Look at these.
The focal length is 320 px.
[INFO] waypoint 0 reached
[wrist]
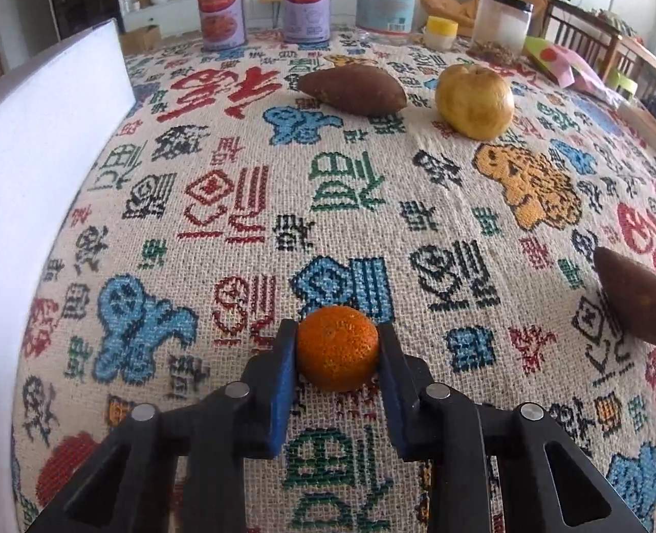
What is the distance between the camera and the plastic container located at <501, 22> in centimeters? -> Around 29.8 centimetres
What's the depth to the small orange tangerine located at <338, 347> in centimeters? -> Around 10.4 centimetres
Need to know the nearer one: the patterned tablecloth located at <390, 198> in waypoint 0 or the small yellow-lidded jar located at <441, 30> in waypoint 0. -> The patterned tablecloth
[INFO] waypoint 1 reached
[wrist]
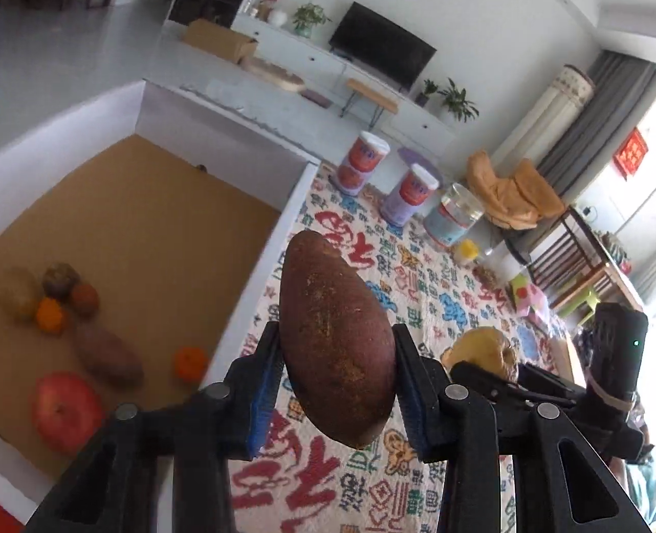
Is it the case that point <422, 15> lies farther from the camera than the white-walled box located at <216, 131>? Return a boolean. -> True
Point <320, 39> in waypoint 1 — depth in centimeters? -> Around 233.2 centimetres
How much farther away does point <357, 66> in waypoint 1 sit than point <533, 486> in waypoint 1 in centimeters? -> Around 238.2 centimetres
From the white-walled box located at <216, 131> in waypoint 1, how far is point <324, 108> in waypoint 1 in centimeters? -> Around 230.1 centimetres
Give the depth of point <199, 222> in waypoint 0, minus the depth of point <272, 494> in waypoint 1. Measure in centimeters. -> -6.6 centimetres
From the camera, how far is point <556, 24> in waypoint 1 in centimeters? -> Around 169.6 centimetres
